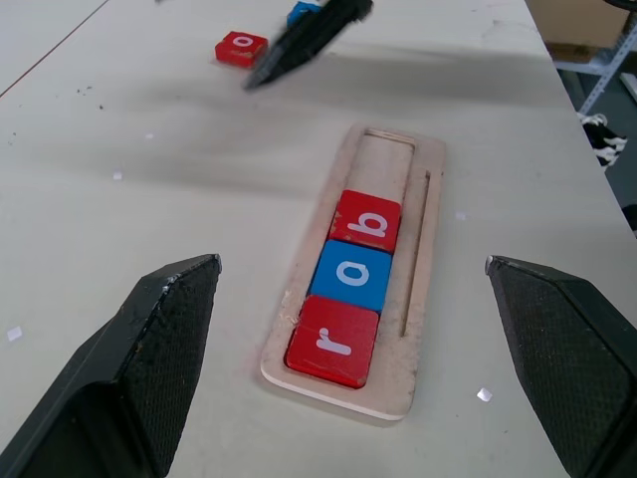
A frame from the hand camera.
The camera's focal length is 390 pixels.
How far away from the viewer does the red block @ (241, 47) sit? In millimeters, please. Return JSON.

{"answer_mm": 280}

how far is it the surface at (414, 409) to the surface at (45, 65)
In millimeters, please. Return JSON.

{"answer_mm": 313}

